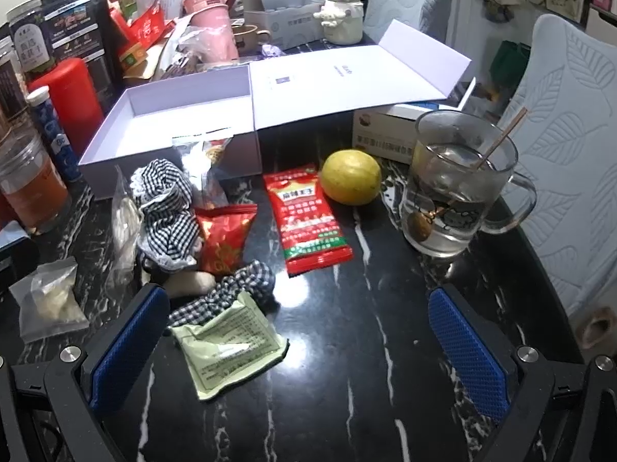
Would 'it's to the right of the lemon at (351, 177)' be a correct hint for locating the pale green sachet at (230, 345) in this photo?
no
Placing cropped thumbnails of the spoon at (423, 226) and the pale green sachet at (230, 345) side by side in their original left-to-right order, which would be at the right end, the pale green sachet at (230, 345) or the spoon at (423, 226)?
the spoon
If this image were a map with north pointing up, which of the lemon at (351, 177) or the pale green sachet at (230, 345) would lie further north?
the lemon
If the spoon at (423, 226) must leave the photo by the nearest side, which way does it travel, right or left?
right
